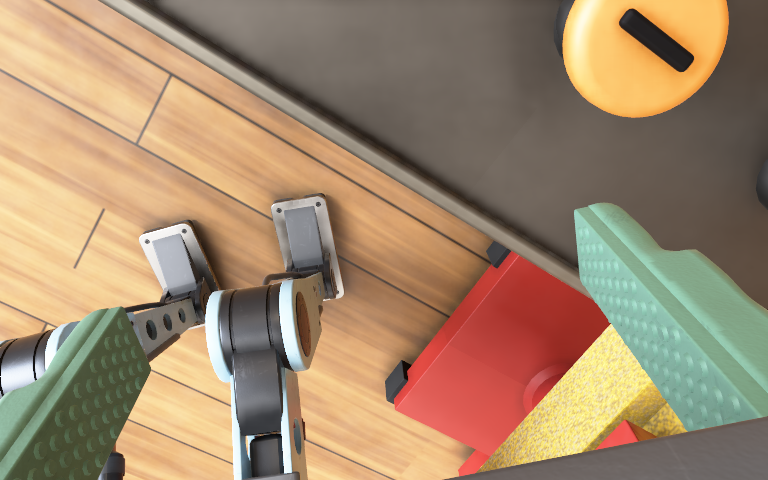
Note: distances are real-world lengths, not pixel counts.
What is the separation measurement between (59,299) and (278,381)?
27.50 inches

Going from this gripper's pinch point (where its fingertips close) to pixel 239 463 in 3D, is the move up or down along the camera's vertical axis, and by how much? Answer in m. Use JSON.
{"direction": "down", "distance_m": 0.190}

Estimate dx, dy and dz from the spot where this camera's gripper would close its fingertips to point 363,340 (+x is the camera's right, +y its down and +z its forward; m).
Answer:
(-0.031, 0.176, 1.005)

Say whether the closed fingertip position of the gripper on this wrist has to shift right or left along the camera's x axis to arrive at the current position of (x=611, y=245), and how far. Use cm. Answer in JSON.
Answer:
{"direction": "right", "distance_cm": 5.4}

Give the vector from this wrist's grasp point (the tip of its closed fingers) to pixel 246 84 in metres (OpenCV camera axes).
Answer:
(-0.033, -0.058, 0.028)

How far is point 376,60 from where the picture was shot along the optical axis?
0.186 meters

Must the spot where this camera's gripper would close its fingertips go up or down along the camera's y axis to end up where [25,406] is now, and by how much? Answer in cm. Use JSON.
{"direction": "down", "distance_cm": 1.8}

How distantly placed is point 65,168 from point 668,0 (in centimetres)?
102.9

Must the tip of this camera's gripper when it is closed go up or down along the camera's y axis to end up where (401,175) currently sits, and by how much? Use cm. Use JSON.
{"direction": "up", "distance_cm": 3.3}

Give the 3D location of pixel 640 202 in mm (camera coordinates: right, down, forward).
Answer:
(88, -13, 210)

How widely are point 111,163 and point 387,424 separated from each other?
28.07 inches

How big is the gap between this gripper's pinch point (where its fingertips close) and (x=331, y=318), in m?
0.994

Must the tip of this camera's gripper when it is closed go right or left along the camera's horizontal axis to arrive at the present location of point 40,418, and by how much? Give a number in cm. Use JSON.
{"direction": "left", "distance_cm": 5.6}

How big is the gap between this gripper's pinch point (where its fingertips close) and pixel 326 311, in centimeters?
98.7

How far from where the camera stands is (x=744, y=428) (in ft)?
0.200

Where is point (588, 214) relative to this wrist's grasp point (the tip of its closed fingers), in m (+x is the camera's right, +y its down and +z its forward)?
(0.054, -0.019, -0.011)

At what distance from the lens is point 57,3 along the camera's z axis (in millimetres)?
892

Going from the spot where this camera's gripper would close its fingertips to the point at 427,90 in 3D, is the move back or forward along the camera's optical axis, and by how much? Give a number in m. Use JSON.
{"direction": "forward", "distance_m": 0.039}

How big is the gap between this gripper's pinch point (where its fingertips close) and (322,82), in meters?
0.072

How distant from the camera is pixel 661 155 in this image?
0.203 metres
